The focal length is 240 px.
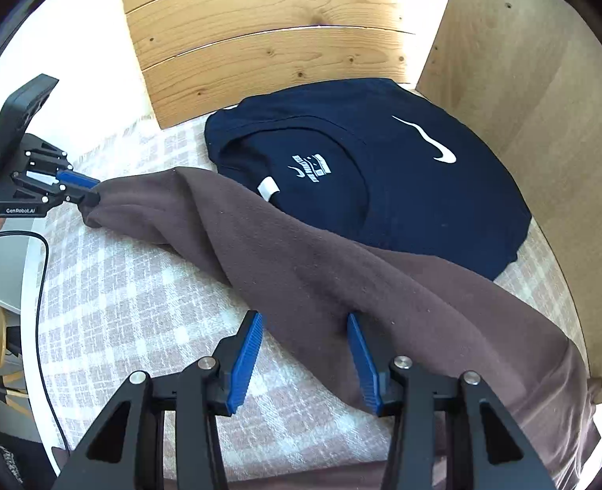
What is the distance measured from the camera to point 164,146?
0.759 ft

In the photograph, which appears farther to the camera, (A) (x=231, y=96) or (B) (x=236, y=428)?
(A) (x=231, y=96)

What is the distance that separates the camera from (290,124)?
0.189 m

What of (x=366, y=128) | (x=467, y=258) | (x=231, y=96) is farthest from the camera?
(x=231, y=96)

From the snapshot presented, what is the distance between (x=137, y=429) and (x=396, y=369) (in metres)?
0.083

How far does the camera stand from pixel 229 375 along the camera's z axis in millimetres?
69

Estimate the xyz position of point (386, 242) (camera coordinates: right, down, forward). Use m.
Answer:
(0.054, -0.002, 0.146)

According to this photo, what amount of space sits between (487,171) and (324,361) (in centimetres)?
22.2

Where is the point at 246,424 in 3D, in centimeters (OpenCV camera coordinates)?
(-3.4, 10.9, 11.6)

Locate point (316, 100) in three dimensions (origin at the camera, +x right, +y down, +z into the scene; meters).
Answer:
(0.015, -0.143, 0.211)

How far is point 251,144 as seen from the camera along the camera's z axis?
7.21 inches

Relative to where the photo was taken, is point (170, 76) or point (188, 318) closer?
point (188, 318)

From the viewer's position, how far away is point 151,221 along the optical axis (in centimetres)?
15.8

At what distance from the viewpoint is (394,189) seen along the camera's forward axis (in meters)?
0.163

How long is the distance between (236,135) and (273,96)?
72 mm

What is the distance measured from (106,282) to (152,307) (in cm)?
6.3

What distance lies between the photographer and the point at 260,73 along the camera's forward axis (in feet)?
0.778

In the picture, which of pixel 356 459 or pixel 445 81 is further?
pixel 445 81

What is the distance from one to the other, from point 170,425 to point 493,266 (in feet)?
0.839

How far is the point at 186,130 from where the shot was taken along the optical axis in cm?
24.1

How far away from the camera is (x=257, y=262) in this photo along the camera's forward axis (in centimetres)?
13.1

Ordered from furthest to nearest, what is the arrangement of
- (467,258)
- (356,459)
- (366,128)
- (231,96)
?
(231,96)
(366,128)
(467,258)
(356,459)
